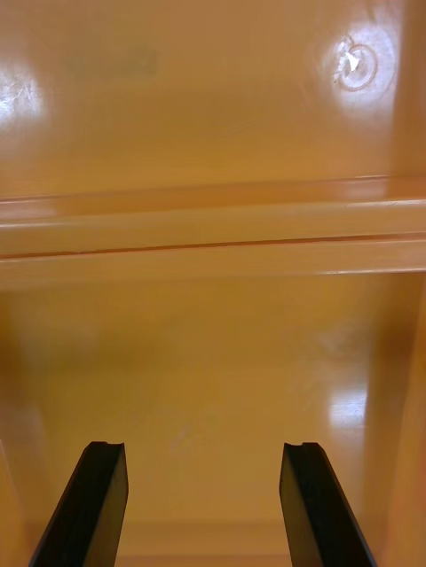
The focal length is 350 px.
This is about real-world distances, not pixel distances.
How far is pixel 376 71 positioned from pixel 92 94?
15.0 centimetres

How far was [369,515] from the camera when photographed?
283 mm

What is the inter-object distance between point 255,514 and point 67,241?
266mm

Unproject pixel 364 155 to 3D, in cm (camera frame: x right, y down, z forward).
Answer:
(8.9, -7.2, 19.5)

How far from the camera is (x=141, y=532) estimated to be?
292 millimetres

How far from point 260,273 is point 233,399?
13.0 cm

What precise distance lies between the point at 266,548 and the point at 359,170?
310 millimetres

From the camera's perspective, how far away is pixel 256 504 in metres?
0.280

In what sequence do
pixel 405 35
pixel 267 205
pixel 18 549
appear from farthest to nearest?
1. pixel 18 549
2. pixel 405 35
3. pixel 267 205

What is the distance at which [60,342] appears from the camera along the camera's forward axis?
235 millimetres

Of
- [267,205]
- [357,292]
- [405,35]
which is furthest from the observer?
[357,292]

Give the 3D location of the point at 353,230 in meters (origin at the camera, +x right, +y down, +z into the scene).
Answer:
(0.061, -0.022, 0.144)

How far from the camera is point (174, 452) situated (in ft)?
0.866

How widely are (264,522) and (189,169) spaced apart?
0.926 ft

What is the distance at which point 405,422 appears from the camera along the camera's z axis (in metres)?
0.252

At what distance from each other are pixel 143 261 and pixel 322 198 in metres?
0.083

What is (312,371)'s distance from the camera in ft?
0.787

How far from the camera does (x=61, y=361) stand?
0.788 feet

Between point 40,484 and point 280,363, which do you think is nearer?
point 280,363

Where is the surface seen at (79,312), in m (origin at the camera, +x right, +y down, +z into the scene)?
(-0.082, 0.019, 0.228)

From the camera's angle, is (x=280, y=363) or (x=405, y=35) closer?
(x=405, y=35)

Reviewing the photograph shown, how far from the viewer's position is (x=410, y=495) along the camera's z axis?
0.256 meters
